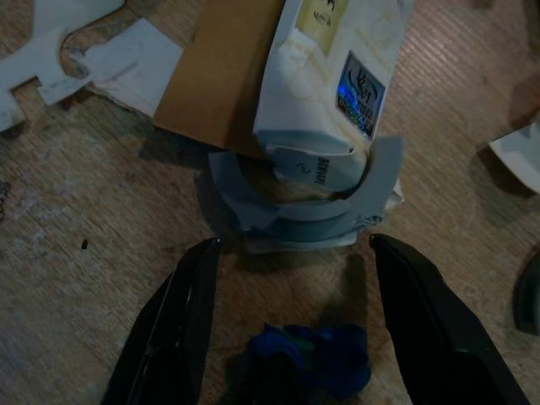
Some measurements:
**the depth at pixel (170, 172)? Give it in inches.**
The depth is 4.8 inches.

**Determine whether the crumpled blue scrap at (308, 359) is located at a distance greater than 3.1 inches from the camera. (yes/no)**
yes

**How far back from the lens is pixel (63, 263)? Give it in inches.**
Maybe 4.6 inches.

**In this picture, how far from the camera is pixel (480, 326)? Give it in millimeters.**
Depth: 71 millimeters.

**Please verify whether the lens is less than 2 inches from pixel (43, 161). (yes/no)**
no

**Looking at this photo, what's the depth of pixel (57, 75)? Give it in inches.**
Around 4.7 inches.

